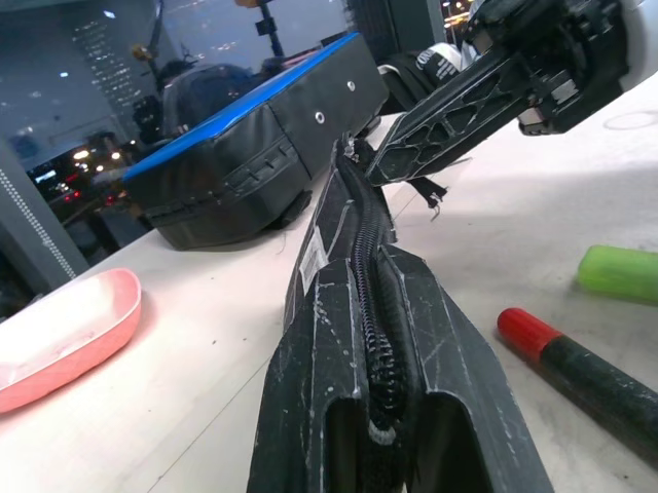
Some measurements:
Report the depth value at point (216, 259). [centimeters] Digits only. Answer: 40.6
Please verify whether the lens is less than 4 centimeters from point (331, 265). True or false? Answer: false
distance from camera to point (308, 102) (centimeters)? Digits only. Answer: 44.5
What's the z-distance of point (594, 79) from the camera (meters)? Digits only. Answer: 0.153
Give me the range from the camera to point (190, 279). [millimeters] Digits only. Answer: 382
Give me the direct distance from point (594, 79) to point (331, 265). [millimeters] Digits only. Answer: 141
